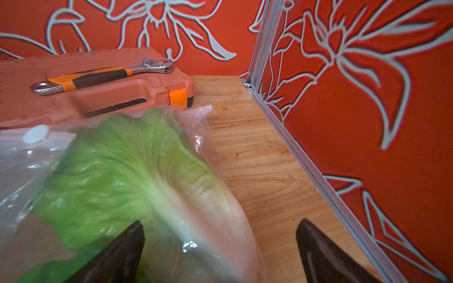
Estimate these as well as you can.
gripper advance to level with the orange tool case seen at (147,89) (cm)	21.4
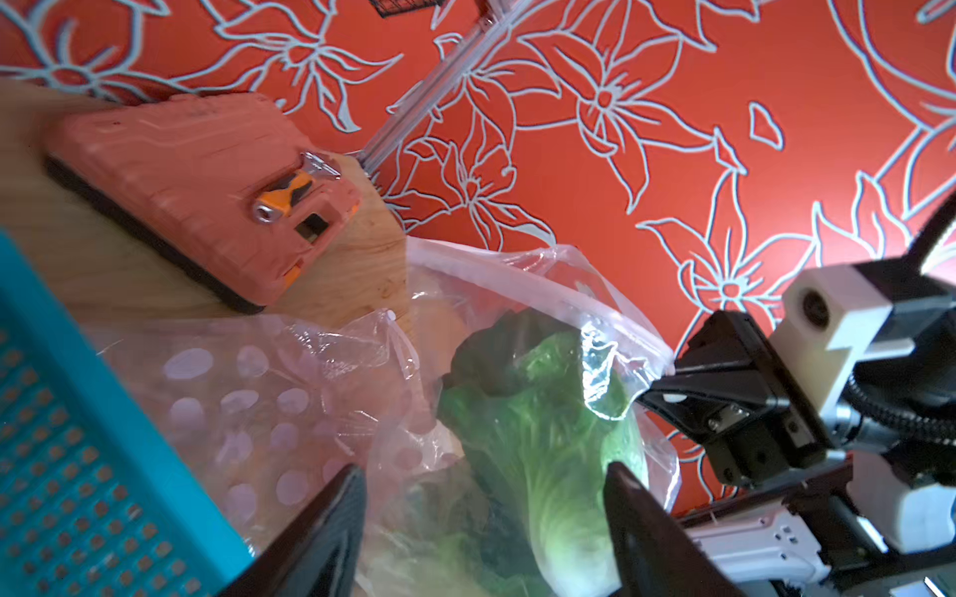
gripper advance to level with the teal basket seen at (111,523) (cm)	2.9
